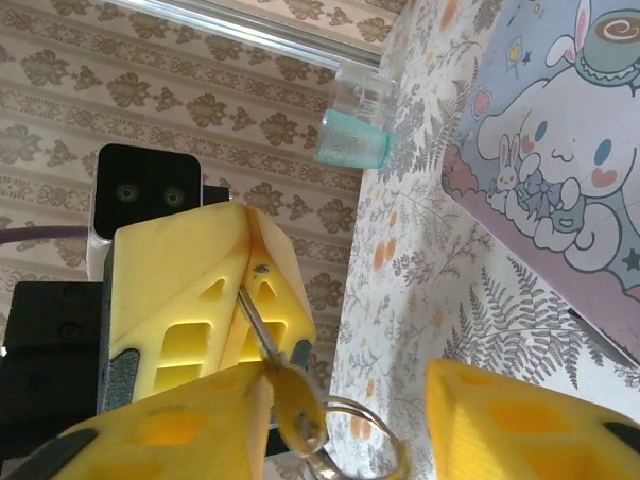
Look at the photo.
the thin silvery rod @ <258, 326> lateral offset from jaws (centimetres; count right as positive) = -2.1
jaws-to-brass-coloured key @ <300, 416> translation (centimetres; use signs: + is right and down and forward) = -1.1, +1.1, +0.0
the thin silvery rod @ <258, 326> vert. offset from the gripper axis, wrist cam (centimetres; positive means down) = -0.9
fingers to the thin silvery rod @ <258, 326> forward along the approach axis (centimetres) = 0.8
